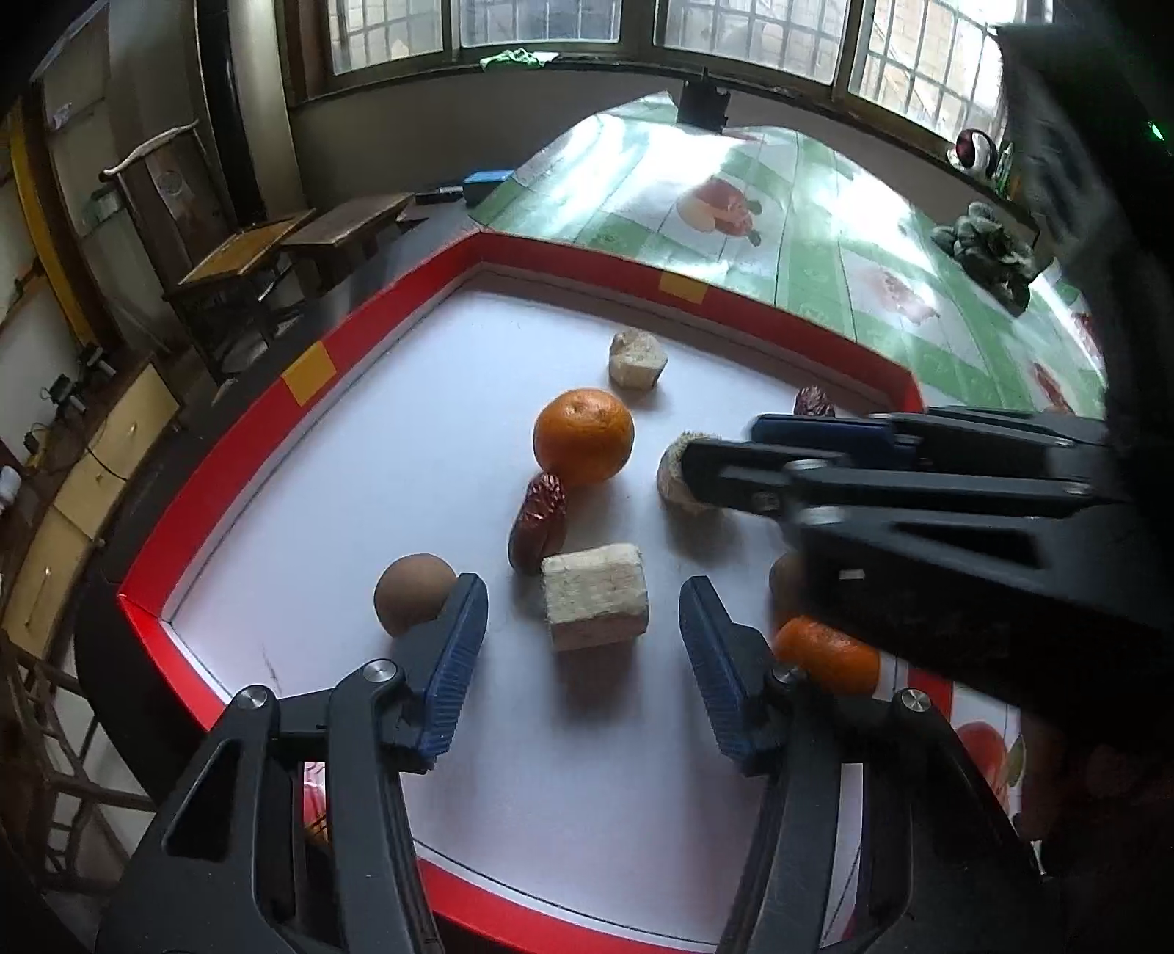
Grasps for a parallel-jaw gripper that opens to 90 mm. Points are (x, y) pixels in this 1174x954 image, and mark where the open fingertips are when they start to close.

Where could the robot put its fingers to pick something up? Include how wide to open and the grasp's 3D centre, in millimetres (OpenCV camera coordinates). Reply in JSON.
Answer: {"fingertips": [[508, 627], [667, 600]], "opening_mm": 48, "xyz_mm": [2, 40, 129]}

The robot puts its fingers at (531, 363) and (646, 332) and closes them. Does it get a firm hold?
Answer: No

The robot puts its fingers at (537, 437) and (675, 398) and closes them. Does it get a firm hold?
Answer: No

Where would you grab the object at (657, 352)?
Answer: [[583, 359], [687, 379]]

